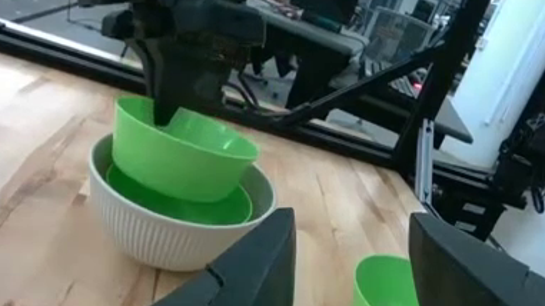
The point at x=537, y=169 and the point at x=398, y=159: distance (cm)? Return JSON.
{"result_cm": 27.6}
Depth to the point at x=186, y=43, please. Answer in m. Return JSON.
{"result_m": 0.390}
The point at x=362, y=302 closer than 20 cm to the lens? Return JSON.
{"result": false}
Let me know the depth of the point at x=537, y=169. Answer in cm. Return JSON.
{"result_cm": 83.9}
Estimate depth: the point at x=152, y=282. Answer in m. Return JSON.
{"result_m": 0.366}
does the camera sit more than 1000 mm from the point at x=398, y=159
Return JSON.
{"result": false}
